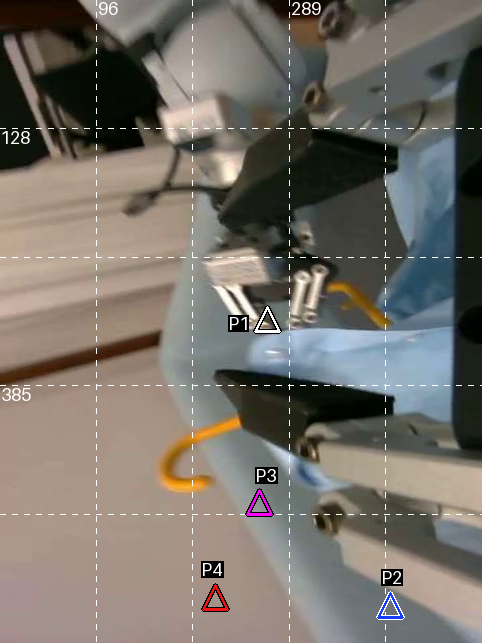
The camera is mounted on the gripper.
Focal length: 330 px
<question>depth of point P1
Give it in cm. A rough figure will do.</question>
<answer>32 cm</answer>
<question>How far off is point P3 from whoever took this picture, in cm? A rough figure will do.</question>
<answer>58 cm</answer>
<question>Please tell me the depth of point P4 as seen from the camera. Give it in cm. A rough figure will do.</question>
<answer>60 cm</answer>
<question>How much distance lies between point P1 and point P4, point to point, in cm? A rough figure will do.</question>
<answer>58 cm</answer>
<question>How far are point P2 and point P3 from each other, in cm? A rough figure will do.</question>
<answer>20 cm</answer>
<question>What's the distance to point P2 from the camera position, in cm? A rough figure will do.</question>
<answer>46 cm</answer>
